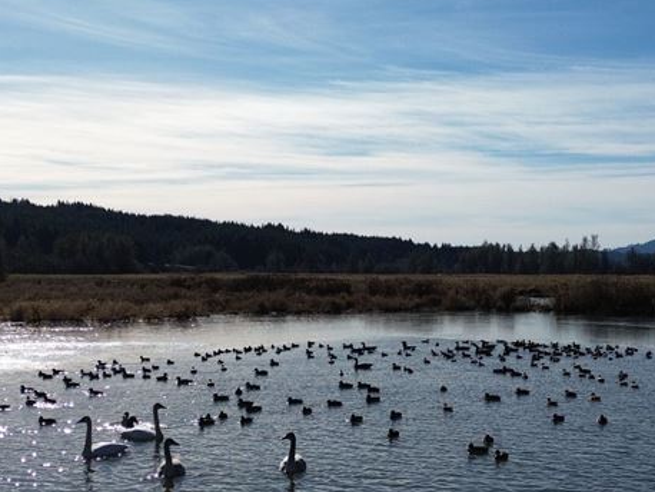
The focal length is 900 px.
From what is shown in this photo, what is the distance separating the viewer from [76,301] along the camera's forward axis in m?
65.6

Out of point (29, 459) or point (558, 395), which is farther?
point (558, 395)

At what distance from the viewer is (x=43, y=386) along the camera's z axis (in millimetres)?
31514

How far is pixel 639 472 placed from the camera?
18.7 metres

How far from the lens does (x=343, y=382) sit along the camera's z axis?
31.9 m

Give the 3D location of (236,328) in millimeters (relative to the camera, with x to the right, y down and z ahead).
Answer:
(-5696, 5219, 57086)

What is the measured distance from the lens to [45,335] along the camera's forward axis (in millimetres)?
50176

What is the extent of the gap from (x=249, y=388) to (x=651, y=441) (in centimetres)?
1408

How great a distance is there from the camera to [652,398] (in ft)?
95.0

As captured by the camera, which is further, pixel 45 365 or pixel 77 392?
pixel 45 365

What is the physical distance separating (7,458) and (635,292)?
176 feet

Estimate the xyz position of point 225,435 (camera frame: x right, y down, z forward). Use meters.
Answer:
(-2.68, 4.98, 23.61)

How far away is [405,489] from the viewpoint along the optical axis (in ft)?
57.4

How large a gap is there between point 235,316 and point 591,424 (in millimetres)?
43682

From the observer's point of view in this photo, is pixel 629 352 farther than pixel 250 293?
No

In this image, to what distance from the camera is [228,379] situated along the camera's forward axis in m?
33.6

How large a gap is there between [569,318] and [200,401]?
42.1 meters

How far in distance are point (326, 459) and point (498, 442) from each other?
4.73 meters

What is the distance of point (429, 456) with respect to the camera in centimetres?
2070

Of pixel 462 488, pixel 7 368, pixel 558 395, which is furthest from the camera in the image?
pixel 7 368

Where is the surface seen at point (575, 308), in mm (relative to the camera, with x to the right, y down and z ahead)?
(19295, 4836, 68908)

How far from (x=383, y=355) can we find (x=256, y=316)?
1006 inches

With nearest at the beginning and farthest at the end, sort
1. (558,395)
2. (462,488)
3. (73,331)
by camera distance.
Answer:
(462,488)
(558,395)
(73,331)
